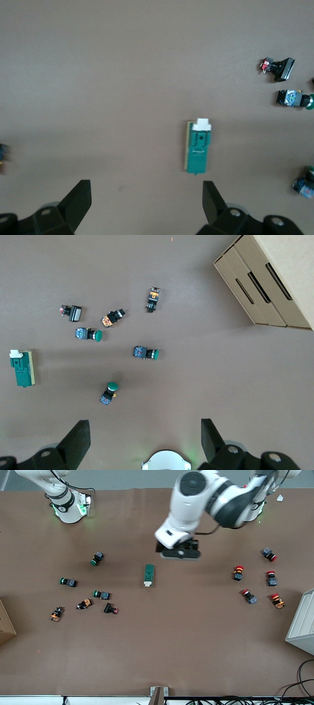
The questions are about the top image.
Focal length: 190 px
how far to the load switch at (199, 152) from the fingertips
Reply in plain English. Straight-line range from the fingertips to the load switch at (199, 152): 289 mm.
